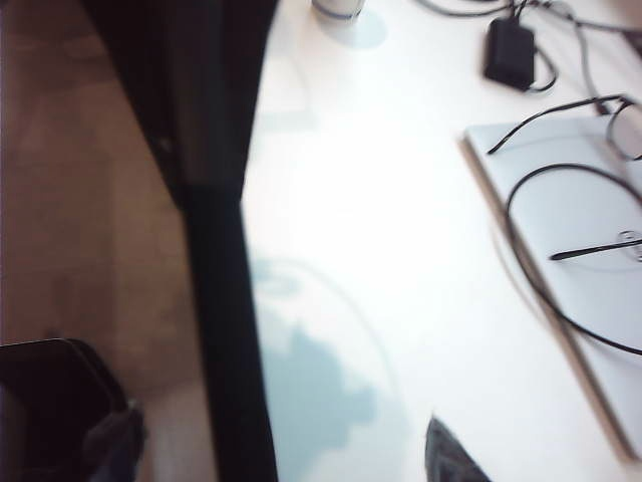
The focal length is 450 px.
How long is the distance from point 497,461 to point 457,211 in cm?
19.6

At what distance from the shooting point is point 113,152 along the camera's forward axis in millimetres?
1307

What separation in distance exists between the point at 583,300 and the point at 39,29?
1740 millimetres

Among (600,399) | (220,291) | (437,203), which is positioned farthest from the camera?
(437,203)

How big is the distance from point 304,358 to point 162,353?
87.2 cm

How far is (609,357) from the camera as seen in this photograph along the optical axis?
0.340m

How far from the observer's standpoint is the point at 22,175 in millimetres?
1219

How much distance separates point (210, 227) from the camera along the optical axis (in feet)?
0.247

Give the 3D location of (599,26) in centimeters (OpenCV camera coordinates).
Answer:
(35.9, -28.0, 60.1)

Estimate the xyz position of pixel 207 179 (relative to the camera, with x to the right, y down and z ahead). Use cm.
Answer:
(-2.0, -1.0, 7.6)

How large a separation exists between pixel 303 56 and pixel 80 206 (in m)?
0.986

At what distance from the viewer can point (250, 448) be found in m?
0.076

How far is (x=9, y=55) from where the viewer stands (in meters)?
1.396

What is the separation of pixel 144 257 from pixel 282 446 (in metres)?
1.014

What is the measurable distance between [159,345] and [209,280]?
3.616ft

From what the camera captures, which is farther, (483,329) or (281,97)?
(281,97)

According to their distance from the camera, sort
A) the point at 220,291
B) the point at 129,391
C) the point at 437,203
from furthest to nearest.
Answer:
the point at 129,391
the point at 437,203
the point at 220,291

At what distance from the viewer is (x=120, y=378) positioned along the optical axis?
102.6cm

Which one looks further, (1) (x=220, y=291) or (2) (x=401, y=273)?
(2) (x=401, y=273)

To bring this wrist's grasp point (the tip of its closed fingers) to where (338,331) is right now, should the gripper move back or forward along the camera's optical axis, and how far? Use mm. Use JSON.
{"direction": "forward", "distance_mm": 226}

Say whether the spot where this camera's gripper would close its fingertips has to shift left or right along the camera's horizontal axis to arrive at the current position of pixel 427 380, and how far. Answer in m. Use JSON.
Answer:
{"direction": "right", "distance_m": 0.079}

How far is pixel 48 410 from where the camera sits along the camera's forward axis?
2.881 feet

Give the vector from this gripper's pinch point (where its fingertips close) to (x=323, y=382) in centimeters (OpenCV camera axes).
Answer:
(0.7, 5.7, 20.7)

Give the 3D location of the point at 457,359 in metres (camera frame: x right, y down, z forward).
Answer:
(0.094, 0.086, 0.328)

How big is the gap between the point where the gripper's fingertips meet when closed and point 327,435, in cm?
20.9

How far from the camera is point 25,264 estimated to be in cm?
111.7

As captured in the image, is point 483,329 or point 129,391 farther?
point 129,391
